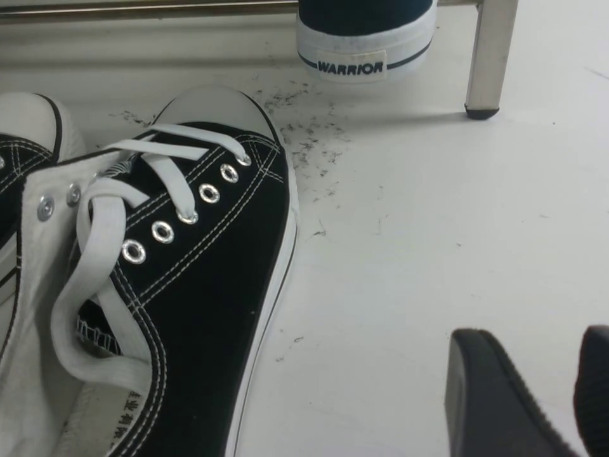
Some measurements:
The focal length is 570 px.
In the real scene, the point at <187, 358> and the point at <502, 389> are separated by 5.5 inches, point to point.
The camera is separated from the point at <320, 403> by 9.8 inches.
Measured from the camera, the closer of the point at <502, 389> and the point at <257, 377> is the point at <502, 389>.
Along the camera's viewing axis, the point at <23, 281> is 7.8 inches out.
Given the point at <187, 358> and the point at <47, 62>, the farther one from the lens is the point at <47, 62>.
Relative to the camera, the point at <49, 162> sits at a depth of 12.4 inches.
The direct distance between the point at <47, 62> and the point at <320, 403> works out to 16.2 inches.
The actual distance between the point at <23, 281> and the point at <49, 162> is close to 5.3 inches.
